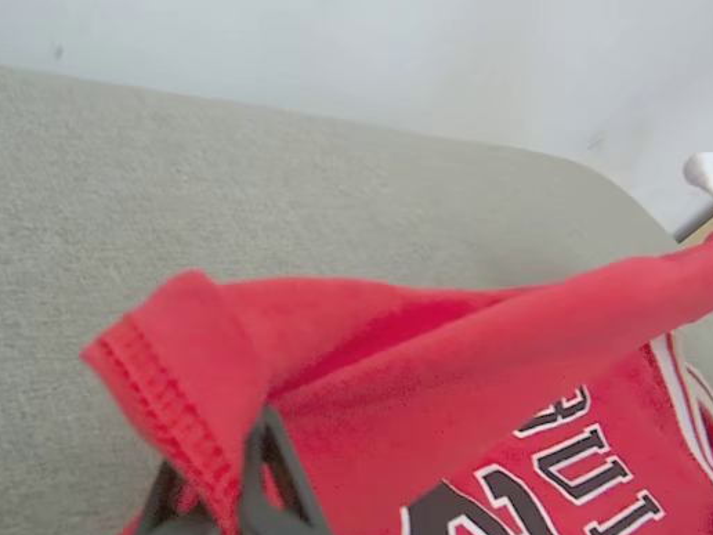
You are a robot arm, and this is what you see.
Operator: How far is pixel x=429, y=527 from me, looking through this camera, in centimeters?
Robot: 21.9 centimeters
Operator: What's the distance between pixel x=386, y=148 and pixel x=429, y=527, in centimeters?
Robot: 26.3 centimeters
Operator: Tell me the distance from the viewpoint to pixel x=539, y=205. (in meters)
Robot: 0.495 meters
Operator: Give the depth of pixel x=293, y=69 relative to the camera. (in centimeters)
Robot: 61.2 centimeters
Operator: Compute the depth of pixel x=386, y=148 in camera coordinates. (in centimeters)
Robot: 43.3 centimeters
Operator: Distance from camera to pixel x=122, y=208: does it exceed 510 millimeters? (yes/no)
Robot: No
